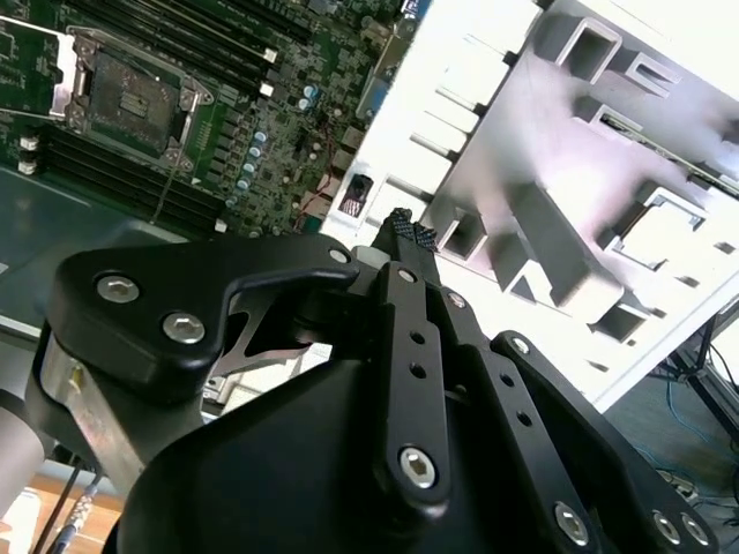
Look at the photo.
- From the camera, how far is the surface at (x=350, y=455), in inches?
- 2.7 in
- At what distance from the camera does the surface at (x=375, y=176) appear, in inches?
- 7.7 in
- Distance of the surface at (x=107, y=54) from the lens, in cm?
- 31.0 cm
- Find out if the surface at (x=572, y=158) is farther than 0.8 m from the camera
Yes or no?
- no
